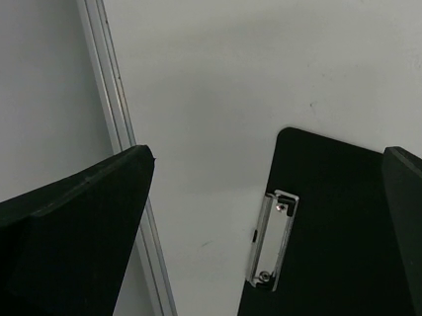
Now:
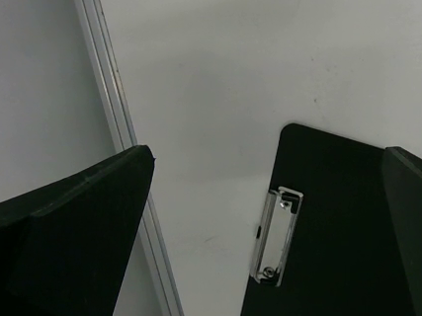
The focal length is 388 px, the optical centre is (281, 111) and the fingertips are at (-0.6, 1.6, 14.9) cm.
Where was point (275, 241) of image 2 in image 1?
[271, 245]
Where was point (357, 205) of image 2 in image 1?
[352, 208]
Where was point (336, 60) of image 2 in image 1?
[331, 66]
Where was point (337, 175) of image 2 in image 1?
[333, 178]
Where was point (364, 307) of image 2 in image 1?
[359, 311]
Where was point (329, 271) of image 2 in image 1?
[324, 274]
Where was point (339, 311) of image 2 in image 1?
[334, 315]
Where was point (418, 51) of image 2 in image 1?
[409, 57]
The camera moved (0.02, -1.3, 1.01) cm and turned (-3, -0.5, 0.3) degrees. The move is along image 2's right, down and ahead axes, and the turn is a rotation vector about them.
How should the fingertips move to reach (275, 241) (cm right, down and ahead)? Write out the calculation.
Same point in image 1: (271, 245)
Lens distortion: small
Without the rotation = (271, 245) rotated by (3, 0.5, -0.3) degrees = (275, 223)
Shift in y = 223 − 241 = -18 px
Pixels from centre = 223 − 111 = 112 px
Depth = (focal length × move down − pixels from centre × move ahead) / shift = (388 × (-1.3) − 112 × 1.01) / (-18) = (-504.4 − 113.12) / (-18) = -617.52 / (-18) = 34.3 cm
Right of the camera = (x − centre x) × depth / focal length = (275 − 281) × 34.3 / 388 = -0.5 cm
Down from the camera = (y − centre y) × depth / focal length = (241 − 111) × 34.3 / 388 = 11.5 cm
From the fingertips = (right, down, depth) − fingertips = (-0.5, 11.5, 34.3) − (-0.6, 1.6, 14.9) = (0.1, 9.9, 19.4) cm
If I closed now, would that point be between the fingertips? no
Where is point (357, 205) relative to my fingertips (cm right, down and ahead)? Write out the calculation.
Same point in image 1: (352, 208)
Lens distortion: small
Without the rotation = (352, 208) rotated by (3, 0.5, -0.3) degrees = (355, 186)
Shift in y = 186 − 205 = -19 px
Pixels from centre = 186 − 111 = 75 px
Depth = (focal length × move down − pixels from centre × move ahead) / shift = (388 × (-1.3) − 75 × 1.01) / (-19) = (-504.4 − 75.75) / (-19) = -580.15 / (-19) = 30.5 cm
Right of the camera = (x − centre x) × depth / focal length = (357 − 281) × 30.5 / 388 = 6.0 cm
Down from the camera = (y − centre y) × depth / focal length = (205 − 111) × 30.5 / 388 = 7.4 cm
From the fingertips = (right, down, depth) − fingertips = (6.0, 7.4, 30.5) − (-0.6, 1.6, 14.9) = (6.6, 5.8, 15.6) cm
If I closed now, would that point be between the fingertips? no
